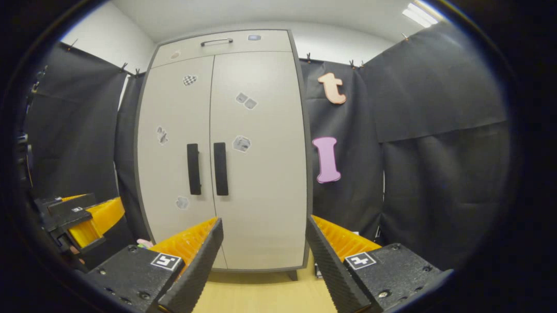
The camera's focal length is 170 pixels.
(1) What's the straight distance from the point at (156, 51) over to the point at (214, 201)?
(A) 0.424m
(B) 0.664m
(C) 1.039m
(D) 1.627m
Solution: (B) 0.664m
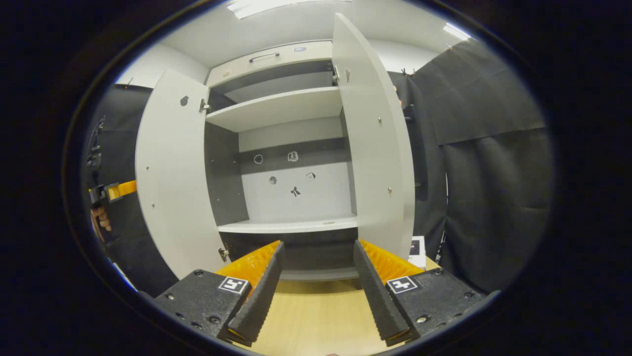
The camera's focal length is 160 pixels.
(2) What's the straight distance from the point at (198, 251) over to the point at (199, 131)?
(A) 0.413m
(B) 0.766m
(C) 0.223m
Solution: (A) 0.413m
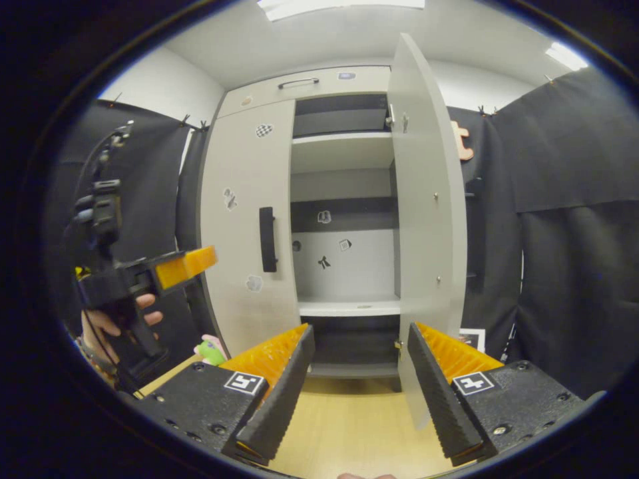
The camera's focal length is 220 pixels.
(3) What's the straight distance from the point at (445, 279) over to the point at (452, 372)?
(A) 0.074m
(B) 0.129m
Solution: (B) 0.129m
